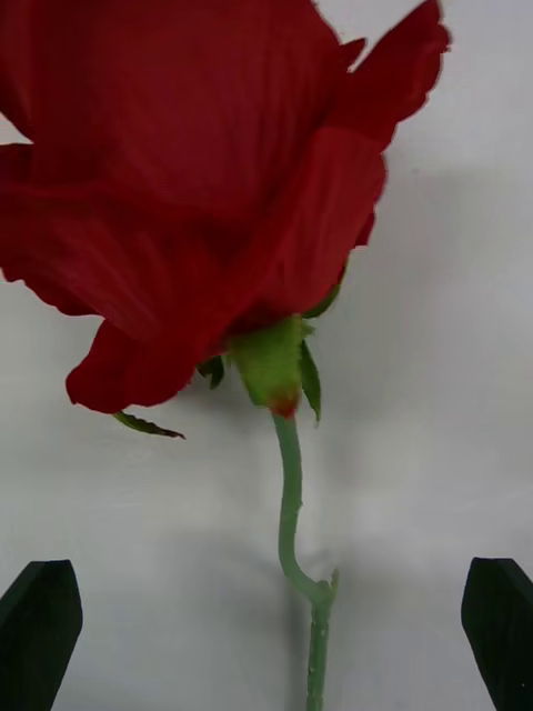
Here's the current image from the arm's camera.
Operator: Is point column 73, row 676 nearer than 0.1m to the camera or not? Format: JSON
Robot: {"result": false}
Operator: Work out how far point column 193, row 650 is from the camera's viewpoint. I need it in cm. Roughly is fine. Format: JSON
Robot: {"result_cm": 14}
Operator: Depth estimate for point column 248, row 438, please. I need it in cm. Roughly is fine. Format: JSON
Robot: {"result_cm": 13}
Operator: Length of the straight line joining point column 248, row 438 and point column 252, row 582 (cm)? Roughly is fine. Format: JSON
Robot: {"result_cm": 5}
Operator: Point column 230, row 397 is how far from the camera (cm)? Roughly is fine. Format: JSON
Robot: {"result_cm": 13}
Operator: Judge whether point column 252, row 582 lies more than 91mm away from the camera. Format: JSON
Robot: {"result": true}
